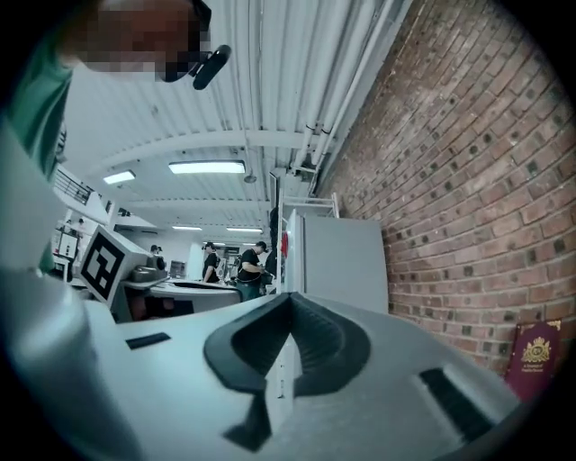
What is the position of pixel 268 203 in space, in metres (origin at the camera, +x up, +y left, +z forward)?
(0.554, 0.539, 3.444)

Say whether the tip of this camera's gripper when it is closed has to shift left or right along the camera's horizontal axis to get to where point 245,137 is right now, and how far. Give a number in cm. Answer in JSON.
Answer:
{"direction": "left", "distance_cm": 54.6}

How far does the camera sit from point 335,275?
0.622m

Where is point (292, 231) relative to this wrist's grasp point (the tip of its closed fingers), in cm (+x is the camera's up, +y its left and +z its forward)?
(1.8, -2.1, 61.5)

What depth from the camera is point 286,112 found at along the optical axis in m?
1.366

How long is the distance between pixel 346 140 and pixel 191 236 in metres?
4.573

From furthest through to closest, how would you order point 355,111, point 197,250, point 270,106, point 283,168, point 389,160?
1. point 197,250
2. point 283,168
3. point 270,106
4. point 355,111
5. point 389,160

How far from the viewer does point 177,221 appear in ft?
11.883

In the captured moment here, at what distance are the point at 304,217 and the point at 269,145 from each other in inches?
56.04

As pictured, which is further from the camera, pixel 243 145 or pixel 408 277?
pixel 243 145

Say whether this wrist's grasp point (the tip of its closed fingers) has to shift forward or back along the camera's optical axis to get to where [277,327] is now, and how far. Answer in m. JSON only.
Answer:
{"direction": "back", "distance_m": 0.021}

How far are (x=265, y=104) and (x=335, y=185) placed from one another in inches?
50.85

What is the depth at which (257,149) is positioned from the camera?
6.204 ft

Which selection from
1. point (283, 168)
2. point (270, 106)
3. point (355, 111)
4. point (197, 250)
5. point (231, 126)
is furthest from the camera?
point (197, 250)

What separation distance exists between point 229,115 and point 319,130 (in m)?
1.124

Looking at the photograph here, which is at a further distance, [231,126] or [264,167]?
[264,167]

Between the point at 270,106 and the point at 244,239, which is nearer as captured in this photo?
the point at 270,106

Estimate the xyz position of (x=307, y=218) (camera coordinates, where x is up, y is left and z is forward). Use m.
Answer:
(0.037, -0.093, 0.700)

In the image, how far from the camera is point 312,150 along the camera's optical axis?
1660 mm

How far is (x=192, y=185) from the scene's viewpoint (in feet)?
8.616

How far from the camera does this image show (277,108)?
1313 mm

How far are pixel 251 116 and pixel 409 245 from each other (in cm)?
198.3

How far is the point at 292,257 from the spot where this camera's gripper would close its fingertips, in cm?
55.0

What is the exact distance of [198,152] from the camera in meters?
1.856

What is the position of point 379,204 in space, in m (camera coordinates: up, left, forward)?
(0.143, -0.626, 0.837)

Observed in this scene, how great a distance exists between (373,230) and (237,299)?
819mm

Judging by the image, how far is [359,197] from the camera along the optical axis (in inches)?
42.52
